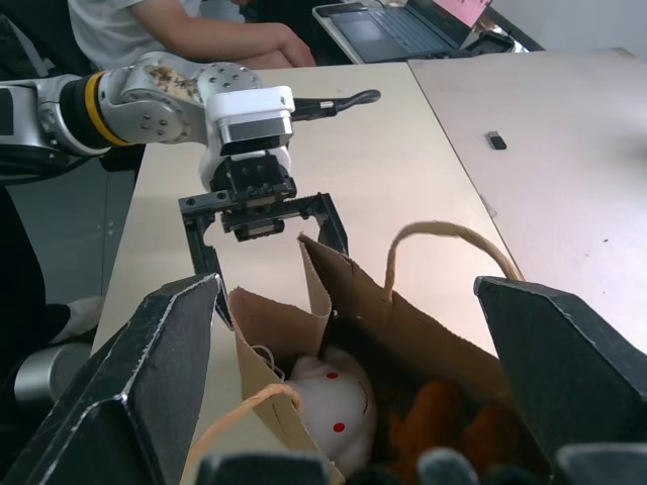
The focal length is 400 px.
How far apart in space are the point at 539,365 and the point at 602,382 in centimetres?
1.5

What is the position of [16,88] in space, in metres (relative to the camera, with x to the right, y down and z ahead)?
(-0.229, -0.118, 0.298)

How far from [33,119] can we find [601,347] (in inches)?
14.68

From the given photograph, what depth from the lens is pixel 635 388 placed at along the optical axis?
2.26 inches

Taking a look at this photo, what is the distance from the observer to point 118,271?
0.38m

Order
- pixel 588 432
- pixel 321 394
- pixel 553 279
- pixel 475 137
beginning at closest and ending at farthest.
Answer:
1. pixel 588 432
2. pixel 321 394
3. pixel 553 279
4. pixel 475 137

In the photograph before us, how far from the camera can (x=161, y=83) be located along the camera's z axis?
28.5cm

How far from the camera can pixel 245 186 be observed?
0.793 ft

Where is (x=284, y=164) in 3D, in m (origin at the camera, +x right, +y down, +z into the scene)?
(-0.021, -0.050, 0.253)

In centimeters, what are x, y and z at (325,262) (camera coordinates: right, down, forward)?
(0.4, 1.2, 24.2)

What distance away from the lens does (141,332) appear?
69mm

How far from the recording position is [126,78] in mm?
295

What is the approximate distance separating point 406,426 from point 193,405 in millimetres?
192

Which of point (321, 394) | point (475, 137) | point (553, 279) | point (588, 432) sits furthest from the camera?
point (475, 137)

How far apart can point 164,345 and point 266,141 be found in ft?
0.63

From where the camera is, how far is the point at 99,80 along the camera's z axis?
11.79 inches

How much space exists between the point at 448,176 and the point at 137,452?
47.3 cm

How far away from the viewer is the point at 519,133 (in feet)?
1.77

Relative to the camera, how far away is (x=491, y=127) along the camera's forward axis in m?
0.55

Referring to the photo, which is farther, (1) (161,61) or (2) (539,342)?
(1) (161,61)

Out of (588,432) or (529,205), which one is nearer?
(588,432)

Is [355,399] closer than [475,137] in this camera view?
Yes

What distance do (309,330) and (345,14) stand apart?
42.95 inches
